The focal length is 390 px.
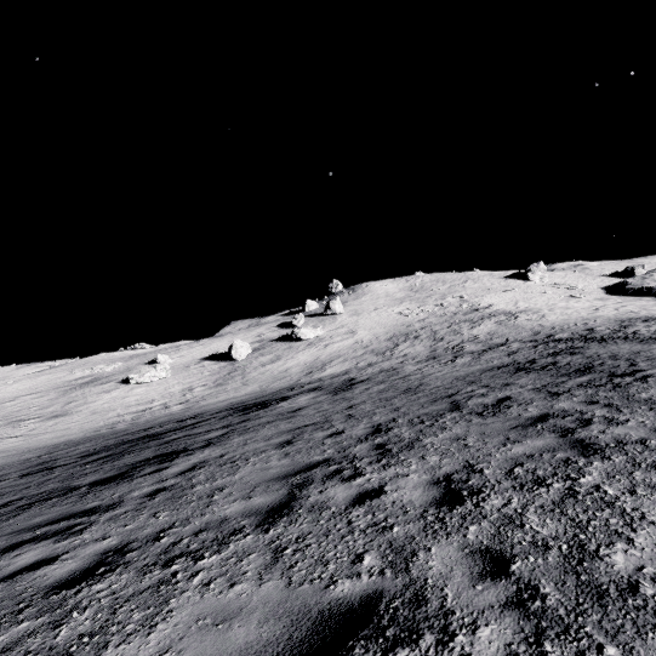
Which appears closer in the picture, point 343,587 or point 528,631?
point 528,631

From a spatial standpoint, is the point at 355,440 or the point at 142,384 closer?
the point at 355,440

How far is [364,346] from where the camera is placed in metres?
35.9

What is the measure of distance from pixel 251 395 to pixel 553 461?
2225 centimetres

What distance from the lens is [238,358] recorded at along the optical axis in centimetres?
3948

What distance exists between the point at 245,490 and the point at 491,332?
90.9ft

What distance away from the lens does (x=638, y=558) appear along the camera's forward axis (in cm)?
287

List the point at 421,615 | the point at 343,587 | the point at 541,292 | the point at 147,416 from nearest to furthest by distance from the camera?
the point at 421,615
the point at 343,587
the point at 147,416
the point at 541,292

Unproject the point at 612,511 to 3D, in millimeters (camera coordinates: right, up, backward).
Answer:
(2546, -1651, -3565)

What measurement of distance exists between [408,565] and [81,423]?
3083 centimetres

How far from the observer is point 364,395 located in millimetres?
14886

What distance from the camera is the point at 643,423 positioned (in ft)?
19.1

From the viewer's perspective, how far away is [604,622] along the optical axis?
91.9 inches

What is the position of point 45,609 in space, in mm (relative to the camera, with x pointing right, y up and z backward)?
(-2641, -2632, -3457)

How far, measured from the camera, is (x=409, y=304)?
2172 inches

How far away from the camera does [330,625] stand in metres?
2.66

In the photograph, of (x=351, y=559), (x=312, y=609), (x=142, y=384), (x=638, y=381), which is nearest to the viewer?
(x=312, y=609)

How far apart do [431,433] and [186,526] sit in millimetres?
4604

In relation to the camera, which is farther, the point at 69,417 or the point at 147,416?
the point at 69,417

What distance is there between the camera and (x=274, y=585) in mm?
3259

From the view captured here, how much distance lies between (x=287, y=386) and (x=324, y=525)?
22581 millimetres

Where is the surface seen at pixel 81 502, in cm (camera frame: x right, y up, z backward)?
(-462, -328, -700)

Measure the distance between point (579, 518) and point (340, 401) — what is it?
11185 millimetres
